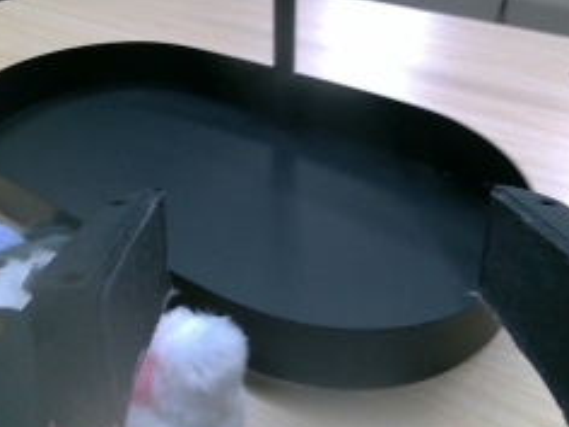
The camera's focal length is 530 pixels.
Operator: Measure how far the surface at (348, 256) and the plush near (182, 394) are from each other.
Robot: approx. 10.7 cm
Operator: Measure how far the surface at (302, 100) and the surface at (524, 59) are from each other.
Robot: approx. 22.4 cm
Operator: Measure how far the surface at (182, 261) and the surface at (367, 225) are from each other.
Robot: approx. 8.2 cm
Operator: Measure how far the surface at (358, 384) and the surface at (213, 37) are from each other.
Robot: approx. 35.7 cm
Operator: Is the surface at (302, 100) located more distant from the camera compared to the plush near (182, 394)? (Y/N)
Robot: Y
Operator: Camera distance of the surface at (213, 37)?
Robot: approx. 44.8 cm
